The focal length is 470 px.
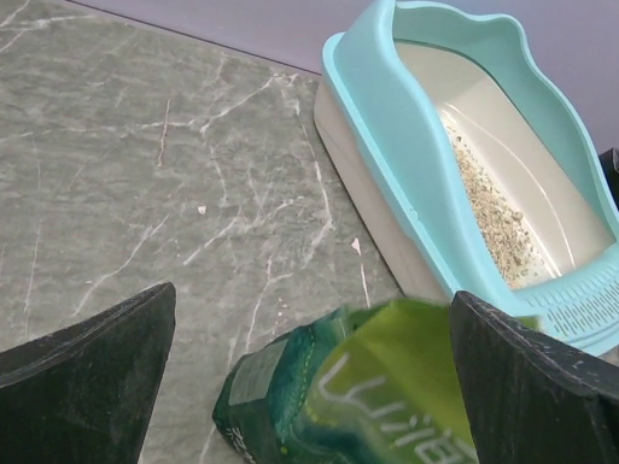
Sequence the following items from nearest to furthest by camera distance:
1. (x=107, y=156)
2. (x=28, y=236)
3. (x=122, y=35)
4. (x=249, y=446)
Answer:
(x=249, y=446)
(x=28, y=236)
(x=107, y=156)
(x=122, y=35)

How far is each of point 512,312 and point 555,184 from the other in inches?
12.52

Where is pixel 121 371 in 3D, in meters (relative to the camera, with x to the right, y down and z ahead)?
(-0.045, 0.033, 0.113)

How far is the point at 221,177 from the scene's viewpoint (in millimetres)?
526

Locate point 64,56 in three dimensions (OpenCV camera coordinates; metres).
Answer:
(-0.273, -0.196, 0.539)

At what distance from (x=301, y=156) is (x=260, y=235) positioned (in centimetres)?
14.1

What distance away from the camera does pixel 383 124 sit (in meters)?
0.497

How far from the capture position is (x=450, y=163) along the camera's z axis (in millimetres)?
447

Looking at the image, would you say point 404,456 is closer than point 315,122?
Yes

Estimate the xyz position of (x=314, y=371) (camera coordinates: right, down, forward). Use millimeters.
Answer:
(3, 77, 257)

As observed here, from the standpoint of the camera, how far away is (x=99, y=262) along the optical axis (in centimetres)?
42.1

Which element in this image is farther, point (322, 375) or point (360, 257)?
point (360, 257)

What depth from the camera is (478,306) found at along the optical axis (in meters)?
0.124

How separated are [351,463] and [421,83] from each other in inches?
23.19

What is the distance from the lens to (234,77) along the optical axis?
0.628 metres

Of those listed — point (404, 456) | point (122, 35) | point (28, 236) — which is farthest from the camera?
point (122, 35)

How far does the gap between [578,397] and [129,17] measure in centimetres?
69.2

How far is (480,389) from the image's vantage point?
115mm

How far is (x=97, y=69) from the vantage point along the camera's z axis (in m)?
0.546

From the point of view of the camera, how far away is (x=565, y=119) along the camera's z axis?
23.88 inches

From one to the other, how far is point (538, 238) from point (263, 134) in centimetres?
42.0

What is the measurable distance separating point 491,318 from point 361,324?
109 mm

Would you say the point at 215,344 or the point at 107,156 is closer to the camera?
the point at 215,344
